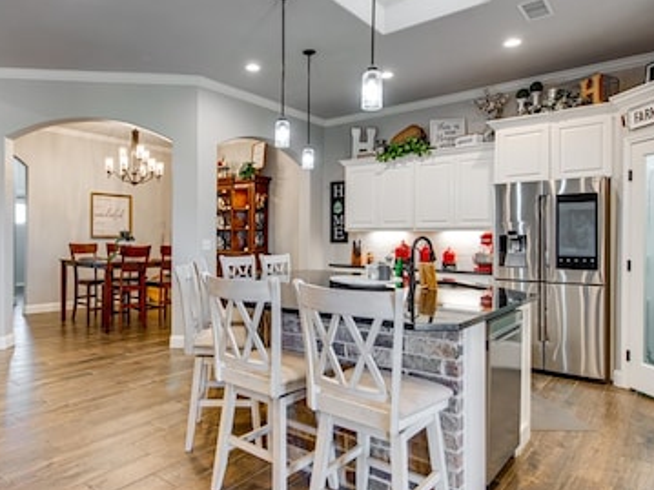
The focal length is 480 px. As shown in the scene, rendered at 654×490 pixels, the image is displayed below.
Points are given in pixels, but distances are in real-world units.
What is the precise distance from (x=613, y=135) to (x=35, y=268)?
7559 mm

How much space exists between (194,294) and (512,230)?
10.9ft

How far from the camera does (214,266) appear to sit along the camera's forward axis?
538 centimetres

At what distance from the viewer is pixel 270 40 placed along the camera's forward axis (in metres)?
4.26

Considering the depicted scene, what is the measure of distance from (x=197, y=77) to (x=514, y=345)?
4157mm

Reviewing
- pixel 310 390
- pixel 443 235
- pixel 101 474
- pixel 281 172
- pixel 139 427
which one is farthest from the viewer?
pixel 281 172

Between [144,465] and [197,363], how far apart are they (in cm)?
61

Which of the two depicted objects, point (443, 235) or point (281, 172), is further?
point (281, 172)

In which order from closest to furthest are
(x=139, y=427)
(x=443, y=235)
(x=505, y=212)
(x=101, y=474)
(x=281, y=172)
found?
(x=101, y=474), (x=139, y=427), (x=505, y=212), (x=443, y=235), (x=281, y=172)

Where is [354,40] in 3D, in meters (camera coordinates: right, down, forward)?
(0.21, -1.81, 4.31)

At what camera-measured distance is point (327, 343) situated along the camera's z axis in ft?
6.29

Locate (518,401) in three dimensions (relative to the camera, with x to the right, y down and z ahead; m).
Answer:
(1.03, 0.86, 2.85)

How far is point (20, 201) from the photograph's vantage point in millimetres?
7192

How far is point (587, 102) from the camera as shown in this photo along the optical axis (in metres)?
4.84

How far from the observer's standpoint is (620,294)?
4.44m

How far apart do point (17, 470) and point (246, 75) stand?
4.19m

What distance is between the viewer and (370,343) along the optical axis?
179 cm

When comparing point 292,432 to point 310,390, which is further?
point 292,432

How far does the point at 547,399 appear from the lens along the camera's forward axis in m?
4.01

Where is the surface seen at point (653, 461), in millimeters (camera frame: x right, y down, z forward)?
(1791, 1210, 2995)

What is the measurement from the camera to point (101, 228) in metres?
7.90

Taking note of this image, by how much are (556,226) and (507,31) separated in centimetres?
178

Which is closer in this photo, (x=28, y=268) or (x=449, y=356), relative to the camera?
(x=449, y=356)
